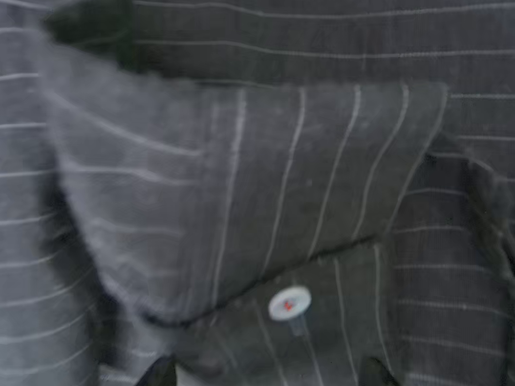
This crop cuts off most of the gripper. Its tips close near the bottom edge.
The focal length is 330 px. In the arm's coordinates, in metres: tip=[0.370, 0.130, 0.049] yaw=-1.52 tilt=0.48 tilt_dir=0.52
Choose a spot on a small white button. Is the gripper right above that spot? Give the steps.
Small white button: pixel (290, 302)
Where the gripper would land: (282, 332)
Error right in the image ≈ 0.006 m
Error up in the image ≈ 0.020 m
Image right, in the arm's axes = (cos(yaw), sin(yaw)) = (cos(-1.52), sin(-1.52)) = (0.051, -0.999)
Image up, in the arm's axes = (-sin(yaw), cos(yaw)) = (0.999, 0.051)
Move = error right × image right + error up × image up = 0.006 × (0.051, -0.999) + 0.020 × (0.999, 0.051) = (0.020, -0.005) m
Target = tip + move = (0.370, 0.130) + (0.020, -0.005) = (0.390, 0.125) m
Length of the move = √(0.020² + (-0.005)²) = 0.021 m
Lined up (within 0.02 m)? 0.021 ≥ 0.02, so no
